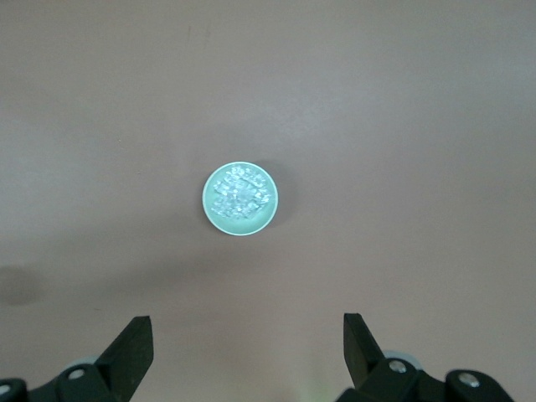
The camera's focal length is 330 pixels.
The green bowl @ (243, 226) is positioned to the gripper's left.
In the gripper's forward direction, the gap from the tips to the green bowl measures 43.9 centimetres.
